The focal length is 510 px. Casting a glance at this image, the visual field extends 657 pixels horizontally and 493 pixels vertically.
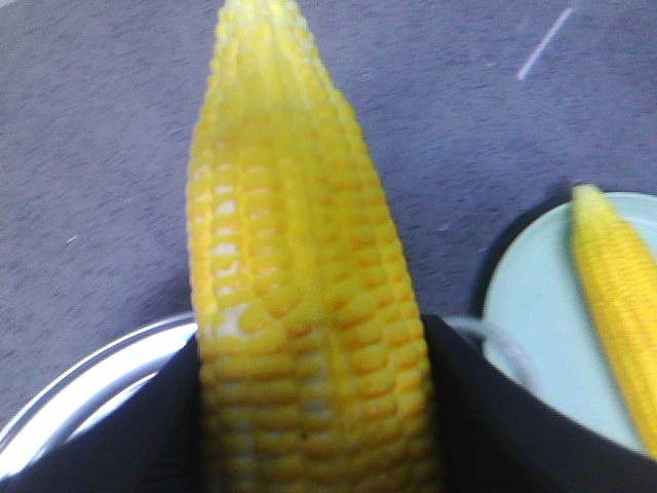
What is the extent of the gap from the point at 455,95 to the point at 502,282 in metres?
0.143

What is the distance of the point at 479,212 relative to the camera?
0.356 meters

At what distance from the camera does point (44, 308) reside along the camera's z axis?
0.332 meters

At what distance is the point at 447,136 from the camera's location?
37.2cm

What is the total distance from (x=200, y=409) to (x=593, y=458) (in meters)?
0.062

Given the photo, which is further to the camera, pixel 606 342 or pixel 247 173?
pixel 606 342

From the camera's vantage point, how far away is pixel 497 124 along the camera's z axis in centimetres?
37.5

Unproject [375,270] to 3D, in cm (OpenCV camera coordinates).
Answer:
(1.1, 0.9, 9.4)

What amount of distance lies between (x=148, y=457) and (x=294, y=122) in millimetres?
63

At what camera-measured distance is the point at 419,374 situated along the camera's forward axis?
9.3cm

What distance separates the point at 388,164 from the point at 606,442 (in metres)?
0.306

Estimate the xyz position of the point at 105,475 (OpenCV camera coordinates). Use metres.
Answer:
(-0.027, 0.032, 0.064)

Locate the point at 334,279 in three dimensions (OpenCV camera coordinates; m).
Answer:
(0.003, 0.010, 0.089)

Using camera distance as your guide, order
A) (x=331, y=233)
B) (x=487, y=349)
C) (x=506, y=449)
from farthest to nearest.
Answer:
(x=487, y=349)
(x=331, y=233)
(x=506, y=449)

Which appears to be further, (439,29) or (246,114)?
(439,29)

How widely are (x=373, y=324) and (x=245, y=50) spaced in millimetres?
63

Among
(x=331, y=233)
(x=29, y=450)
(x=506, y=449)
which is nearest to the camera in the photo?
(x=506, y=449)

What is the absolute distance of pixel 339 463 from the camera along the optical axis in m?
0.083

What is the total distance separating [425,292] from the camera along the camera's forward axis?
34.1 centimetres

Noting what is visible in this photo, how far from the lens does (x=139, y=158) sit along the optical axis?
1.175ft

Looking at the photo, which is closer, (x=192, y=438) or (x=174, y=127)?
(x=192, y=438)

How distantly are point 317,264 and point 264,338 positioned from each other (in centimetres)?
1.6

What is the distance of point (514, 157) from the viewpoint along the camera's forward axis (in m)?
0.368
